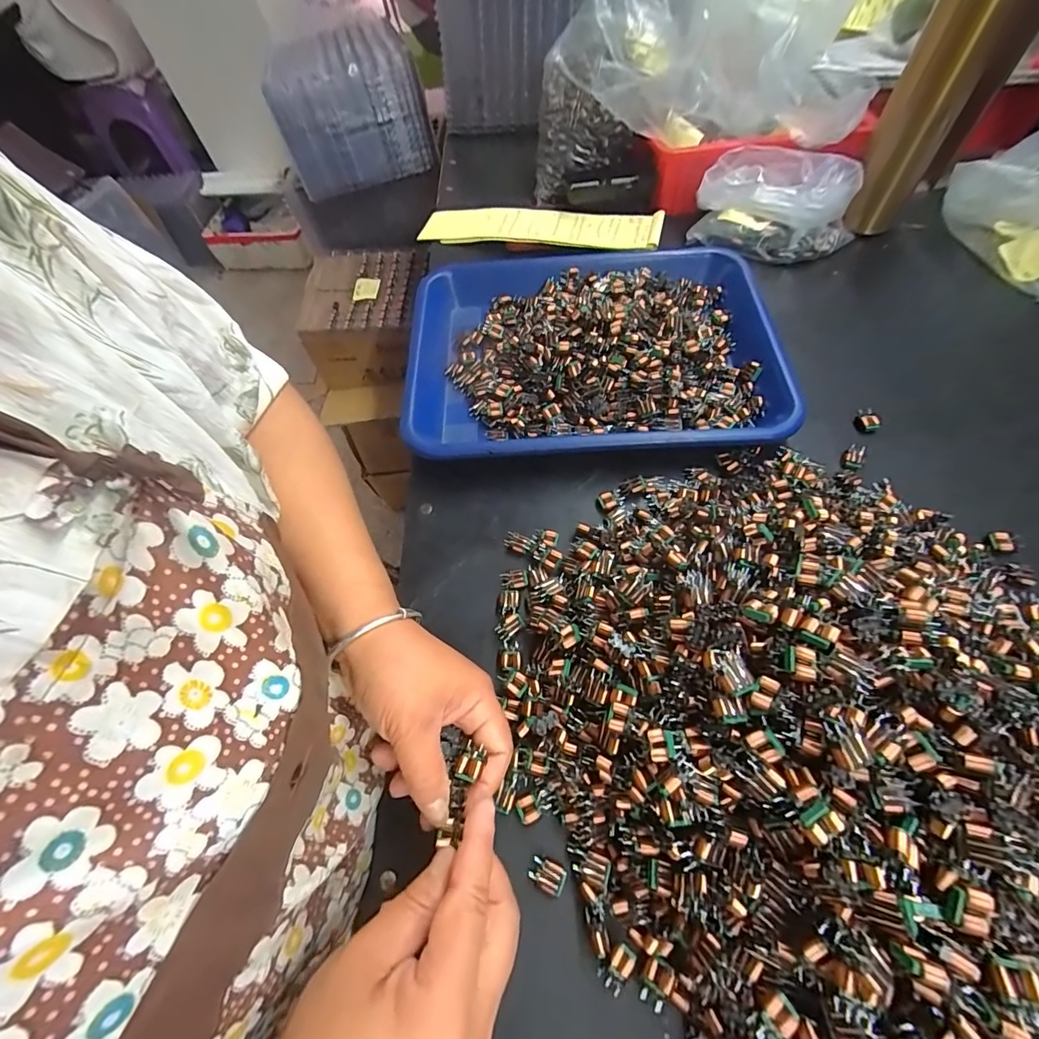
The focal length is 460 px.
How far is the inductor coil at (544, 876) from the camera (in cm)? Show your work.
Opposite edges: (528, 867), (565, 884)
True span: about 2.3 cm
Span in the image = sqrt((565 - 528)^2 + (884 - 867)^2) = 41 px
Depth = focal length * true span / span in the image = 460 * 2.3 / 41 = 25.8 cm
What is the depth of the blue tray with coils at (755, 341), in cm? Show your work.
Opposite edges: (402, 397), (795, 379)
True span: about 37.8 cm
Span in the image = sqrt((795 - 402)^2 + (397 - 379)^2) = 393 px
Depth = focal length * true span / span in the image = 460 * 37.8 / 393 = 44.2 cm
